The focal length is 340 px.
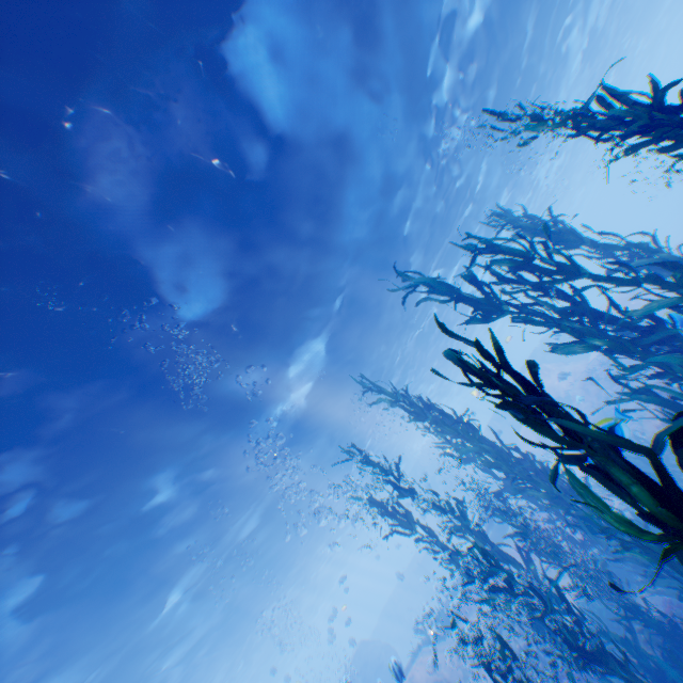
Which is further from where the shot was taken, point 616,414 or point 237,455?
point 237,455

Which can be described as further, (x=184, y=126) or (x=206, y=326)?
(x=206, y=326)

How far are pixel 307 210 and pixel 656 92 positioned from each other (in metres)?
7.99

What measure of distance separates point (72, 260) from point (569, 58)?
28433 mm

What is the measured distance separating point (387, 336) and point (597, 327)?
1395cm

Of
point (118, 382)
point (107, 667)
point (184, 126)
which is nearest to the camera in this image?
point (184, 126)

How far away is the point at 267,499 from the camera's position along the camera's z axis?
1762 cm

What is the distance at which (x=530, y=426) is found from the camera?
2.32 meters

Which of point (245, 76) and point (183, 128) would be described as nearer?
point (183, 128)

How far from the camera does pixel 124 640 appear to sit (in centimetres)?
1358

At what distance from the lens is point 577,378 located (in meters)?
22.3

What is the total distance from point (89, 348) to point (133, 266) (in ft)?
6.48

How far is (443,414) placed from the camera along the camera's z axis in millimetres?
8562

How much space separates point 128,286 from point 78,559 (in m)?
8.35

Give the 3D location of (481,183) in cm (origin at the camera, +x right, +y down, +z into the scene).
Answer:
(801, -904, 1948)

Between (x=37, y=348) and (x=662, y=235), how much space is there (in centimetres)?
7843

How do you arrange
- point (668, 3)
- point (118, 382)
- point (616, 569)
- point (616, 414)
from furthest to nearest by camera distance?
1. point (668, 3)
2. point (616, 569)
3. point (118, 382)
4. point (616, 414)

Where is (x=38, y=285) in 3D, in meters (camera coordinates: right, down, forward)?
(-5.31, -0.98, 5.99)

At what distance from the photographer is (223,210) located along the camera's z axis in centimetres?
802

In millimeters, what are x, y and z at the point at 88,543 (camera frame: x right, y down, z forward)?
(-7202, 5746, 9703)

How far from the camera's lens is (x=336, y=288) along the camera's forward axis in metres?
13.2

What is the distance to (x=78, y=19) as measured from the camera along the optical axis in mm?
4875

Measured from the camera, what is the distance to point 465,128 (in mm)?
15047
